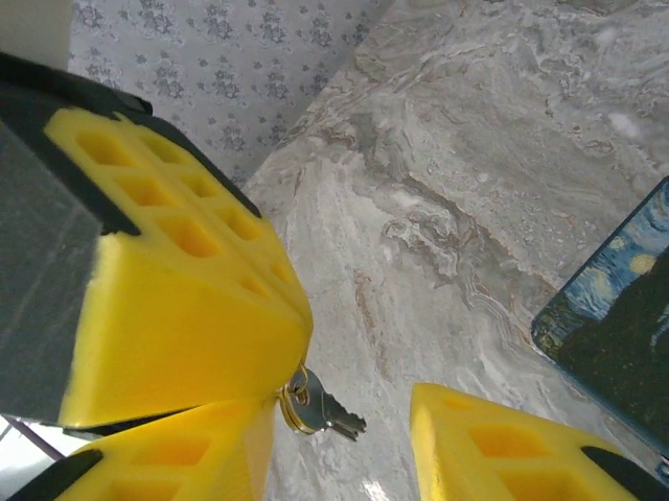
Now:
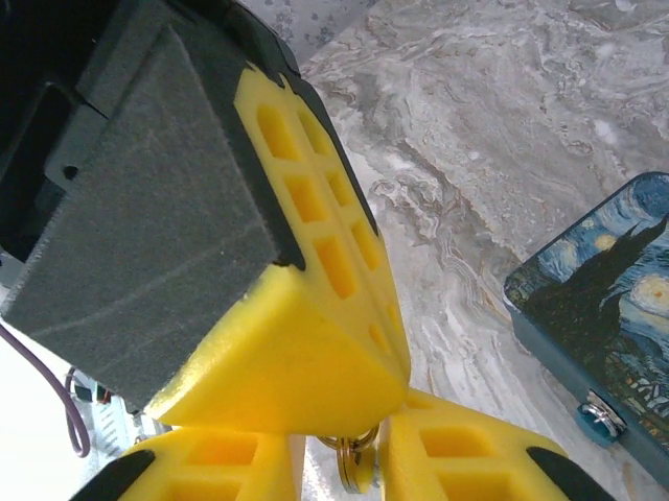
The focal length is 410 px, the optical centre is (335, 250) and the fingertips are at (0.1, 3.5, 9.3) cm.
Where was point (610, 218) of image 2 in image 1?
[643, 233]
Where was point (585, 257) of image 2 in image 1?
[622, 285]
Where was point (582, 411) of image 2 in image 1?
[662, 473]
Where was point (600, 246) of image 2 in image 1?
[637, 270]
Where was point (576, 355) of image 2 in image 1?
[634, 412]
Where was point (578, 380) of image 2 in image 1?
[645, 441]
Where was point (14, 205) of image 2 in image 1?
out of view
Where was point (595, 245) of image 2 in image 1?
[630, 269]
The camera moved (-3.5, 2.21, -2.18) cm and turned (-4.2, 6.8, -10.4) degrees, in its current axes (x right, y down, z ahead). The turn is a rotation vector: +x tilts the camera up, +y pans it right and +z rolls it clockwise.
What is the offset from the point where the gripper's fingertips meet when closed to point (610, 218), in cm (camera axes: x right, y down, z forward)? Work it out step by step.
Match in image 1: (643, 233)
Lens distortion: small
With the camera's turn undone = (643, 233) rotated by (4.2, -6.8, 10.4) degrees = (574, 253)
Shift in x = 574 - 610 = -36 px
Pixels from centre = 574 - 335 = 239 px
Depth = (focal length * move right - pixels from centre * move ahead) / shift = (410 * (-3.5) - 239 * (-2.18)) / (-36) = (-1435 - (-521.02)) / (-36) = -913.98 / (-36) = 25.4 cm
Right of the camera: about 17.2 cm
Down from the camera: about -2.0 cm
Offset = (right, down, depth) - fingertips = (17.2, -2.0, 25.4) - (0.1, 3.5, 9.3) = (17.1, -5.5, 16.1) cm
Would the fingertips close on that exact spot? no
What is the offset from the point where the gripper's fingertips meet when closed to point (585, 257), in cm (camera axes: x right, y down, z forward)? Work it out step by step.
Match in image 1: (622, 285)
Lens distortion: small
With the camera's turn undone = (622, 285) rotated by (4.2, -6.8, 10.4) degrees = (546, 297)
Shift in y = 297 - 257 = 40 px
Pixels from centre = 297 - 250 = 47 px
Depth = (focal length * move down - pixels from centre * move ahead) / shift = (410 * 2.21 - 47 * (-2.18)) / 40 = (906.1 - (-102.46)) / 40 = 1008.56 / 40 = 25.2 cm
Right of the camera: about 15.6 cm
Down from the camera: about 0.4 cm
Offset = (right, down, depth) - fingertips = (15.6, 0.4, 25.2) - (0.1, 3.5, 9.3) = (15.5, -3.1, 15.9) cm
Would the fingertips close on that exact spot? no
